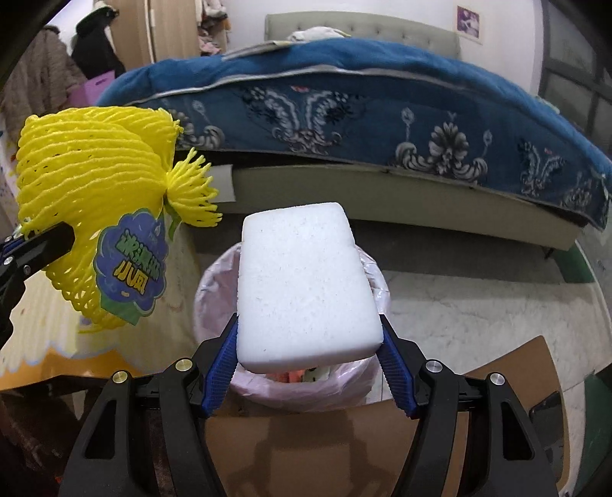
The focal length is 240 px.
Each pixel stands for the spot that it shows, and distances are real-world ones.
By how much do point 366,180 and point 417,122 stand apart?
191 mm

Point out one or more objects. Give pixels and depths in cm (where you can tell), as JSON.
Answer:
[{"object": "white foam block", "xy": [306, 283], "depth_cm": 11.7}, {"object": "pink liner", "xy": [214, 283], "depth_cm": 34.1}, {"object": "yellow foam fruit net", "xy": [92, 199]}]

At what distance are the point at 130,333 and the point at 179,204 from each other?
12.9 centimetres

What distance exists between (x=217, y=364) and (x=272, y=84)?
450 millimetres

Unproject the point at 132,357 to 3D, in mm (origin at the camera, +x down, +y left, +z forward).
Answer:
(83, 151, 147)

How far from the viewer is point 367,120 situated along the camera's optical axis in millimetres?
378

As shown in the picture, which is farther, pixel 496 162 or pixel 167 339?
pixel 496 162

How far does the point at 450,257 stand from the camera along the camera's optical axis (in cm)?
69.7

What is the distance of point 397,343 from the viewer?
0.294ft

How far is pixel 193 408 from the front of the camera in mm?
58

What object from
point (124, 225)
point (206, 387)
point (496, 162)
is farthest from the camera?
point (496, 162)

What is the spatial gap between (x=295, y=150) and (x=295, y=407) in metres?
0.456

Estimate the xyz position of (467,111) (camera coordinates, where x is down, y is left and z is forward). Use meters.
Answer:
(-0.287, -0.306, 0.309)

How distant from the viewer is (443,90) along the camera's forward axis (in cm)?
29.5

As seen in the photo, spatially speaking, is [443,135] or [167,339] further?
[443,135]

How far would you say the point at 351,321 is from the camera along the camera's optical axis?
0.336 feet

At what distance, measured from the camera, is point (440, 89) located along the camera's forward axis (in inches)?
11.57

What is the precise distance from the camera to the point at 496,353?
473 mm
